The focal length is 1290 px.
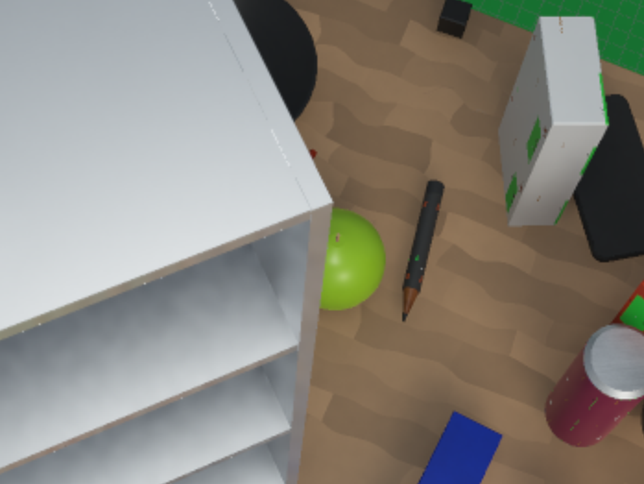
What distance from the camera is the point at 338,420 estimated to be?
0.957 metres

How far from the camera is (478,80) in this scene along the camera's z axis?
1.079 m

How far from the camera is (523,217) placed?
101.1cm

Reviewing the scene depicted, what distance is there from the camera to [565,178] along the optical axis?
94.9 cm

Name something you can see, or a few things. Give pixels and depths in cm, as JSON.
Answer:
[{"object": "can", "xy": [602, 385], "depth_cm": 83.7}]

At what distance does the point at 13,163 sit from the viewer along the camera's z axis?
16.64 inches
